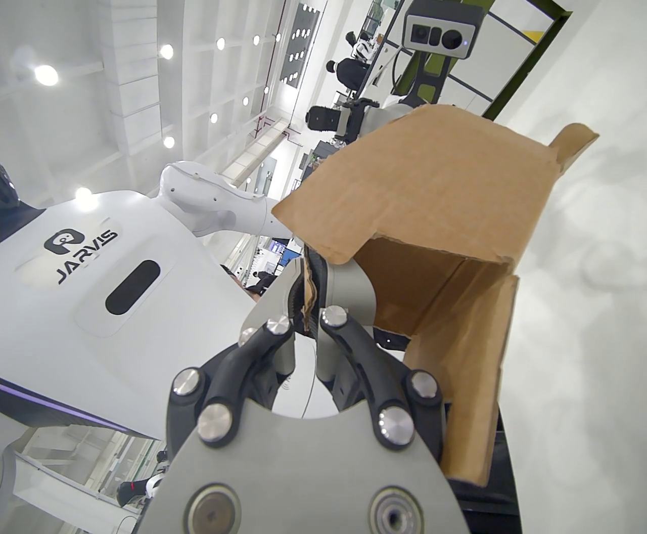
For my depth test, please say which of the spot at pixel (294, 127) and the spot at pixel (86, 447) is the farther object.
a) the spot at pixel (86, 447)
b) the spot at pixel (294, 127)
b
Measure the straight-line distance from the spot at pixel (140, 124) to the spot at pixel (327, 90).
a) 24.48m
b) 3.90m
c) 13.28m
d) 7.20m
b
Estimate the camera's range to the spot at pixel (257, 331).
a) 0.11m
b) 0.16m
c) 0.06m
d) 0.08m
d
Depth-wise, the spot at pixel (327, 90) or the spot at pixel (140, 124): which comes first?
a) the spot at pixel (140, 124)
b) the spot at pixel (327, 90)
a
how far is the spot at pixel (257, 331) from the spot at pixel (294, 127) in real life
a) 3.82m
b) 6.58m
c) 2.22m
b
Out of the spot at pixel (560, 395) and the spot at pixel (418, 395), which one is the farther away?
a) the spot at pixel (560, 395)
b) the spot at pixel (418, 395)
a
For the log: distance between the spot at pixel (418, 395) and the spot at pixel (86, 447)?
a) 2.46m
b) 5.30m
c) 24.46m
d) 11.38m
b
